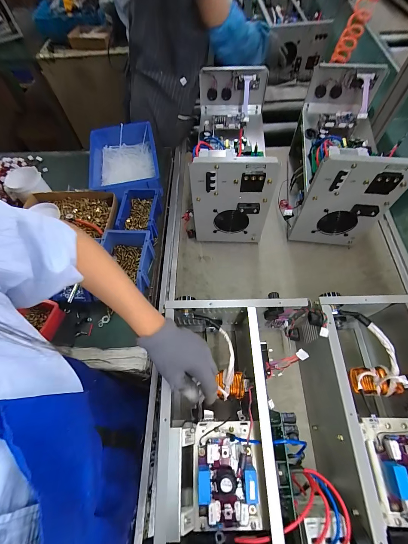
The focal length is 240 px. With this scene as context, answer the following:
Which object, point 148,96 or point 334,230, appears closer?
point 334,230

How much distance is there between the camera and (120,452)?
40.8 cm

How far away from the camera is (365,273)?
25.48 inches

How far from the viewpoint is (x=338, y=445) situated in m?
0.441

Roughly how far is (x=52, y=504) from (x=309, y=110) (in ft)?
3.094

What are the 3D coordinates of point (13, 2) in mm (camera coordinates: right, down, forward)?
(-1235, -1741, 1547)

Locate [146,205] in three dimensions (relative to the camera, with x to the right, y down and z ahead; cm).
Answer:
(-17.4, -20.3, 72.7)

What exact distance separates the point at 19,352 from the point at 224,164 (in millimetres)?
427

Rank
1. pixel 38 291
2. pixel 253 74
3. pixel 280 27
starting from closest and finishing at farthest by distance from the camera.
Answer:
pixel 38 291
pixel 253 74
pixel 280 27

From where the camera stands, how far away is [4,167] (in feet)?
2.755

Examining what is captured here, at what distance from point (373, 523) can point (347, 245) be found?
0.562m

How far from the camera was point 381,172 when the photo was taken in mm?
458

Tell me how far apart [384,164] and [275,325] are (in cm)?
38.1

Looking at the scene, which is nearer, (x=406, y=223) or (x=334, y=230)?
(x=334, y=230)

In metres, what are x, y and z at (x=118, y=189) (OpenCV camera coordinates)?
(-0.247, -0.239, 0.694)

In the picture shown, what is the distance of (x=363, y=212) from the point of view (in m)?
0.542

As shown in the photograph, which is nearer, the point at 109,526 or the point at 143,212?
the point at 109,526

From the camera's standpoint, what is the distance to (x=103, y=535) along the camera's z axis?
1.112 feet

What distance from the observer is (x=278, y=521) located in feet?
1.010

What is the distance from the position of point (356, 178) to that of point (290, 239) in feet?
0.762

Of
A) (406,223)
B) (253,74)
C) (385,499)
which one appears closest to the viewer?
(385,499)

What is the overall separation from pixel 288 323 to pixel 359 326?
0.204m

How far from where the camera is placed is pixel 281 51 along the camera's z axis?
0.955 meters
